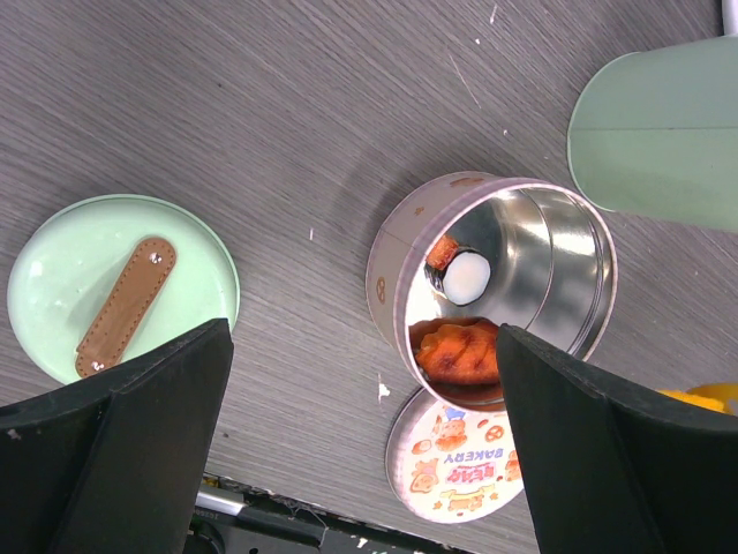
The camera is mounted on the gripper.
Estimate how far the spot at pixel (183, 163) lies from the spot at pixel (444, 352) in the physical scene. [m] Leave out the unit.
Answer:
0.184
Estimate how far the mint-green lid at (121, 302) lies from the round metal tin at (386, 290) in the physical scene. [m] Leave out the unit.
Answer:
0.132
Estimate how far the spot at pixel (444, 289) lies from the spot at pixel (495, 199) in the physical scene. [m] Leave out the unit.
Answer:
0.066
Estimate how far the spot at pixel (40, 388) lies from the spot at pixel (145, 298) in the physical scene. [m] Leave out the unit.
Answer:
0.092
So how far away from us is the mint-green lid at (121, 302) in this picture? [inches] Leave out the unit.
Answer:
8.4
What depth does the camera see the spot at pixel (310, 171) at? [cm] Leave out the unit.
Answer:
25.6
